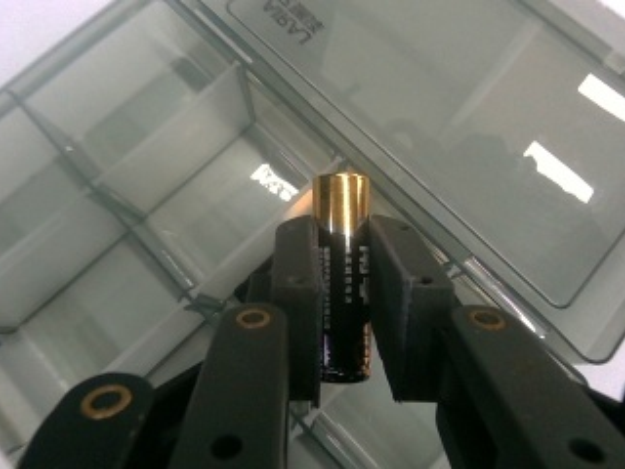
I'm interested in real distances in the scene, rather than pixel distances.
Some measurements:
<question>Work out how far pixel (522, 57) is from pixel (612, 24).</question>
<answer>The Euclidean distance from pixel (522, 57) to pixel (612, 24) measures 0.039 metres.</answer>
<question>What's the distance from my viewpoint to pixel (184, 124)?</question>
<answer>The distance between the camera and pixel (184, 124) comes out to 0.142 metres.</answer>
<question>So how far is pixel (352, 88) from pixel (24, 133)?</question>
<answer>The Euclidean distance from pixel (352, 88) to pixel (24, 133) measures 0.129 metres.</answer>
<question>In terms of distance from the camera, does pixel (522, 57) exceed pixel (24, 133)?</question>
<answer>Yes</answer>
